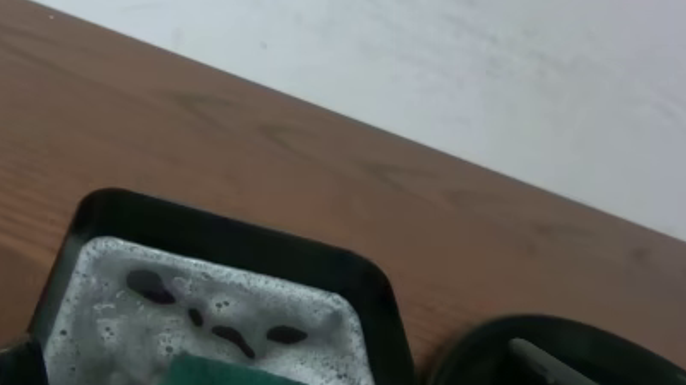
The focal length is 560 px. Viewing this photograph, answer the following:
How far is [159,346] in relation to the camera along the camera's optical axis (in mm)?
271

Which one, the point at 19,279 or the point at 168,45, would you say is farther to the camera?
the point at 168,45

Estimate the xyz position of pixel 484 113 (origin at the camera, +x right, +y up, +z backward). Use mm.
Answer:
(158, 90, -651)

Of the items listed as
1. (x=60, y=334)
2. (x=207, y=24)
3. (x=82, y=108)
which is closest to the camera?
(x=60, y=334)

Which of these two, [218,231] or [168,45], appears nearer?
[218,231]

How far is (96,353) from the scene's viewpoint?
25.1cm

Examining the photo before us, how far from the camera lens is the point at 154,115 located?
0.459 m

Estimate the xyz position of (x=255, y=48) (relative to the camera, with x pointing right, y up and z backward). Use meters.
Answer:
(-0.094, 0.154, -0.584)

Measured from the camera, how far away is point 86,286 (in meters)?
0.275

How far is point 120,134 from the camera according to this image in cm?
41.5

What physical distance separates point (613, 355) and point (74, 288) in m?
0.381

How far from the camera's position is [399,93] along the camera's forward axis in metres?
0.628

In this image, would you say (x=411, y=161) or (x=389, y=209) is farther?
(x=411, y=161)

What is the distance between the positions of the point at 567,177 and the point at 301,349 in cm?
50.0

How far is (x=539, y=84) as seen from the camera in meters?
0.639

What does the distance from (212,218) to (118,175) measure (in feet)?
0.342

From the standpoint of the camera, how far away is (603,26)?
61.2 centimetres

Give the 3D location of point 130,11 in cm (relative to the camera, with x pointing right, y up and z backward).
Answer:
(-22.0, 18.9, -54.8)

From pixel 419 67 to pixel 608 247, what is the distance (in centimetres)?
28.6

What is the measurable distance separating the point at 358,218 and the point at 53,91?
10.64 inches

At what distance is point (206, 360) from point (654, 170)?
0.642 metres

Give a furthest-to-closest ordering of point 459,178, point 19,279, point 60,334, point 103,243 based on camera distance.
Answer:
point 459,178 → point 103,243 → point 19,279 → point 60,334

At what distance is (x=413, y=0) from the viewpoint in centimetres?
57.6
